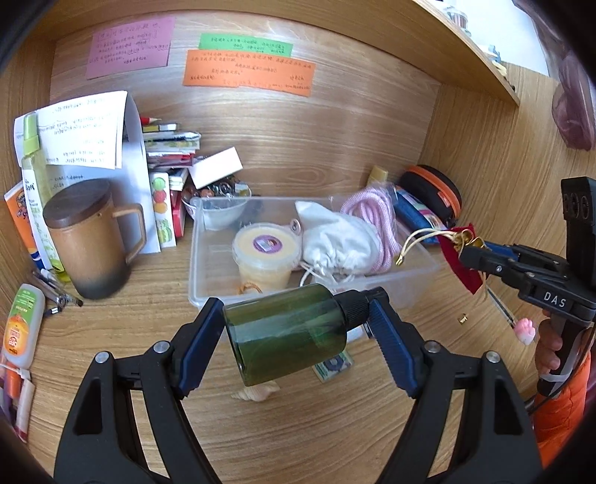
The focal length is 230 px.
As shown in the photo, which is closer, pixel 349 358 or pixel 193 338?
pixel 193 338

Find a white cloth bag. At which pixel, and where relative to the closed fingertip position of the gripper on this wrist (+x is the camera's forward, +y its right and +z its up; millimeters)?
(339, 242), offset (100, 42, 33)

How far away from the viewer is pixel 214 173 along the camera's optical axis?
29.1cm

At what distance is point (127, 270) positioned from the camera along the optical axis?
222 millimetres

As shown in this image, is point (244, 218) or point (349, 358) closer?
point (349, 358)

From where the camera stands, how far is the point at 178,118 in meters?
0.28

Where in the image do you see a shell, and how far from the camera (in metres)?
(257, 393), 0.152 metres

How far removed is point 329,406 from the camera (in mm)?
161

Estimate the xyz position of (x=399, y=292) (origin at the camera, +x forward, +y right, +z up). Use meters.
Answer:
(0.235, 0.114, -0.057)

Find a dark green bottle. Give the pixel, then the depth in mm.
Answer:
[287,335], 92 mm

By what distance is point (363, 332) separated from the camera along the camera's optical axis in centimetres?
23.4

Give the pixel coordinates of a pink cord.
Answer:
[373,212]

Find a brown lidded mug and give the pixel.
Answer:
[89, 242]

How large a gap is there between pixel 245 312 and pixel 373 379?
0.17m

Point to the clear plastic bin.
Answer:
(194, 276)

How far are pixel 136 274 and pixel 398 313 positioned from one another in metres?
0.34

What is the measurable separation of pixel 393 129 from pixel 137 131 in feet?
1.54

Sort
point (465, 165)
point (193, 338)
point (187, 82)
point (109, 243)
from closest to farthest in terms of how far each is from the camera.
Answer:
point (193, 338)
point (109, 243)
point (187, 82)
point (465, 165)

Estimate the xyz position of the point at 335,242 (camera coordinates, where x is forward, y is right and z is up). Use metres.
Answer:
(0.231, 0.038, -0.001)

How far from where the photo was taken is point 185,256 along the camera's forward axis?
0.28 m

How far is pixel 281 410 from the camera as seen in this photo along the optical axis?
15.3cm

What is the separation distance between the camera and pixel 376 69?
0.33 metres

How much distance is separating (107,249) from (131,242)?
57 mm
